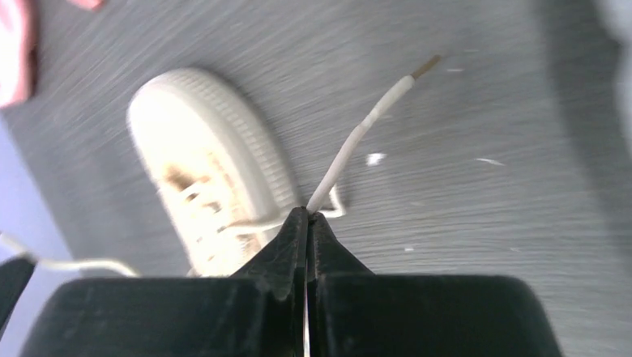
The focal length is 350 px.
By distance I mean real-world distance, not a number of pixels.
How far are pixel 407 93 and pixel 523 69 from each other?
56 millimetres

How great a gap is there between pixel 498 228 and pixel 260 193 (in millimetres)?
145

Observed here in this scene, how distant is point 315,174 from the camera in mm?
245

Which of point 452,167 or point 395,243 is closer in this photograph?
point 452,167

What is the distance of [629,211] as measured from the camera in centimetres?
15.7

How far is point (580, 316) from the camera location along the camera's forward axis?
18.3 cm

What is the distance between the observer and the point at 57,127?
437mm

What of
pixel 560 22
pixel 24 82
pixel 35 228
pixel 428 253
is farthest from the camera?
pixel 35 228

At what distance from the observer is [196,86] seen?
238 millimetres

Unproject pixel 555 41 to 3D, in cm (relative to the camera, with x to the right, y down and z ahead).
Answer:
(10.4, -5.9, 15.0)

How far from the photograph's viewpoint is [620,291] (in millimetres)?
169

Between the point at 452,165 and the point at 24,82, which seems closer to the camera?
the point at 452,165

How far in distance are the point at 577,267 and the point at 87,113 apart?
1.497ft

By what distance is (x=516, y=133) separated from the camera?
0.17 m

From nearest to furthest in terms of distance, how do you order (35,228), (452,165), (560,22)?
(560,22)
(452,165)
(35,228)

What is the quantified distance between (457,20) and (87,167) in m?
0.45

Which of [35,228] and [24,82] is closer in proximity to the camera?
[24,82]

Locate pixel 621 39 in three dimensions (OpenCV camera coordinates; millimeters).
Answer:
(122, -56, 139)

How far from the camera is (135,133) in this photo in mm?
255

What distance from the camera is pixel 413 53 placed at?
18.3 centimetres

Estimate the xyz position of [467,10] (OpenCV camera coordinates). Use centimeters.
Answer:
(7.1, -7.9, 16.3)

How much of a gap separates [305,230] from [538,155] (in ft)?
0.41

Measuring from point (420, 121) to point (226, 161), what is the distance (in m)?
0.12
